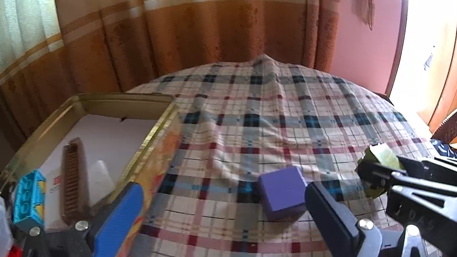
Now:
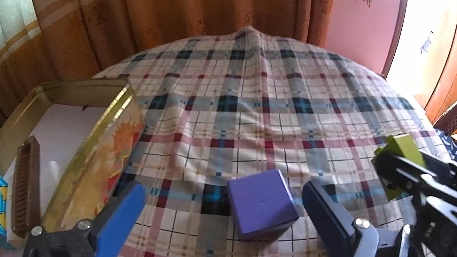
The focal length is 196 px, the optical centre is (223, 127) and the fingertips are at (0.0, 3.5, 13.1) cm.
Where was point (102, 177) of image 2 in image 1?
[152, 175]
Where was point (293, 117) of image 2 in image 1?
[305, 131]
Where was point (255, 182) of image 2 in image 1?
[280, 175]
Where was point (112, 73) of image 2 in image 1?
[144, 91]
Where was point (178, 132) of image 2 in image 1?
[213, 142]
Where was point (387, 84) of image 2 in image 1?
[384, 101]
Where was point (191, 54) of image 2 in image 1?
[216, 79]
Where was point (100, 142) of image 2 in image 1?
[155, 145]
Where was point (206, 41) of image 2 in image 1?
[227, 67]
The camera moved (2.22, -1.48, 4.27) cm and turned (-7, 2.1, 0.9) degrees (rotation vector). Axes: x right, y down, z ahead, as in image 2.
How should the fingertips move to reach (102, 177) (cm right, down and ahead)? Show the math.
Match in image 1: (152, 175)
Lens distortion: too large to triangulate
Depth ~ 12.3 cm
Right of the camera ~ -9.1 cm
Down from the camera ~ 3.8 cm
Offset = (right, down, depth) - fingertips = (-9.1, 3.8, 12.3) - (0.0, 3.5, 13.1) = (-9.1, 0.3, -0.8) cm
Between the fingers? no
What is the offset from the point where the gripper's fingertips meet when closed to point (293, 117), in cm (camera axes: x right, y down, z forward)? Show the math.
Match in image 1: (305, 131)
Lens distortion: small
With the camera's turn undone = (305, 131) rotated by (7, -2.1, -0.9) degrees = (297, 106)
Disparity in y = 106 - 117 = -11 px
Pixels from centre = 106 - 127 = -21 px
Depth = (focal length * move down - pixels from centre * move ahead) / disparity = (196 * (-1.48) - (-21) * 4.27) / (-11) = (-290.08 - (-89.67)) / (-11) = -200.41 / (-11) = 18.2 cm
Right of the camera ~ 6.9 cm
Down from the camera ~ -1.0 cm
Offset = (right, down, depth) - fingertips = (6.9, -1.0, 18.2) - (0.0, 3.5, 13.1) = (6.9, -4.5, 5.1) cm
Between the fingers? no
